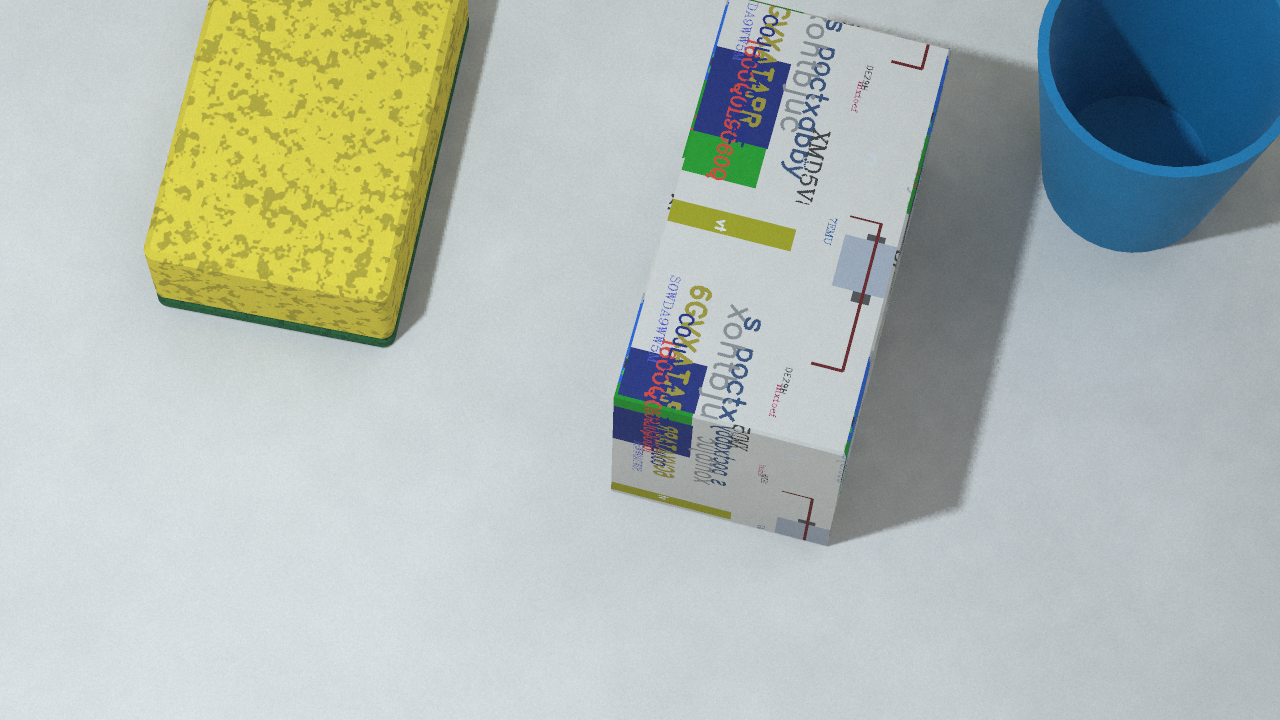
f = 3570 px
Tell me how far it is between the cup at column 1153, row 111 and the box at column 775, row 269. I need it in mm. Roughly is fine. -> 158 mm
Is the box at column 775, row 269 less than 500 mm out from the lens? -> no
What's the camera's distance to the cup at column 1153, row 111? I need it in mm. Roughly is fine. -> 1033 mm
